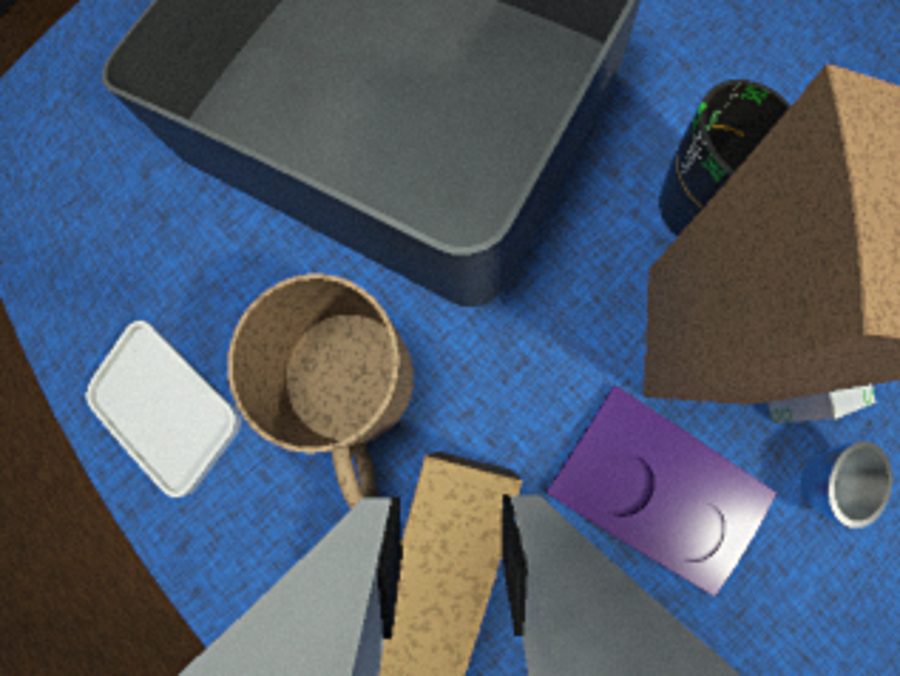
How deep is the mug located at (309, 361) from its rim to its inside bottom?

about 8 cm

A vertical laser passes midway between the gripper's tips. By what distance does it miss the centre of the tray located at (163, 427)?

about 22 cm

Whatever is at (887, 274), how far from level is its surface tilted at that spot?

about 0°

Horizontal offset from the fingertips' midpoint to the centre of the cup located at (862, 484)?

about 24 cm

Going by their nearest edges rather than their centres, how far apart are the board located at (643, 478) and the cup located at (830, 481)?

about 2 cm

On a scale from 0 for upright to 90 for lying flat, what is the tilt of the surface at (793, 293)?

about 0°

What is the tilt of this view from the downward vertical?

about 10°

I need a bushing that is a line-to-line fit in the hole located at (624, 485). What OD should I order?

about 4 cm

